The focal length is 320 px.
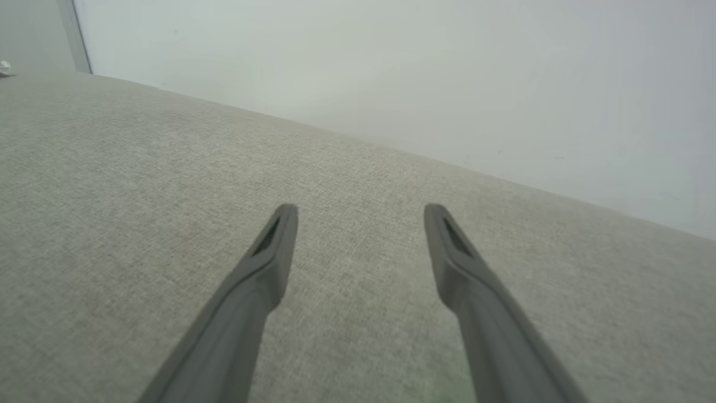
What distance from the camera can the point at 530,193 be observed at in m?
0.25

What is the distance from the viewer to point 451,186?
9.41 inches

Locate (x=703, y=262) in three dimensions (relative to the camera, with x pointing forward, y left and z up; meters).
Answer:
(0.193, -0.220, -0.039)

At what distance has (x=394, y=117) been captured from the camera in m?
0.49

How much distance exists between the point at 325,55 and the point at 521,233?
1.401ft

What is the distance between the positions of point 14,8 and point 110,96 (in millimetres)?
602

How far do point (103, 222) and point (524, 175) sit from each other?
46.7 cm

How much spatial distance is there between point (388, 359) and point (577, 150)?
0.42 meters

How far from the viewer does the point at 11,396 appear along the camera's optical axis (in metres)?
0.08

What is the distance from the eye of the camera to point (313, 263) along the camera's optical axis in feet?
0.47

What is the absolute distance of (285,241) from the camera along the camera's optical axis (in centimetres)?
9.7

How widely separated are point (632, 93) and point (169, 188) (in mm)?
479

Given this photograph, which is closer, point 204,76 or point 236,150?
point 236,150

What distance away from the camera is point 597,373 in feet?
0.37

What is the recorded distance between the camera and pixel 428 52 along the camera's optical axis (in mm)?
435

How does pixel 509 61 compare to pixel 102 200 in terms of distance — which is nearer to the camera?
pixel 102 200

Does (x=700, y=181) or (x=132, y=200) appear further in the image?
(x=700, y=181)

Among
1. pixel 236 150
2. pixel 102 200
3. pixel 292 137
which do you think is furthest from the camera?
pixel 292 137

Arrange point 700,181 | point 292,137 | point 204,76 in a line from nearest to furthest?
1. point 292,137
2. point 700,181
3. point 204,76

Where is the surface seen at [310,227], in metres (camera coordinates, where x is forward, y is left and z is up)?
(0.166, 0.025, -0.014)

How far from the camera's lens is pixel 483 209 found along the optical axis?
21.2 cm

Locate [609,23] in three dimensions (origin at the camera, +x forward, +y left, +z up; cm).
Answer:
(34.2, -28.2, 19.9)

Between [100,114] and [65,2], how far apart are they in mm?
713
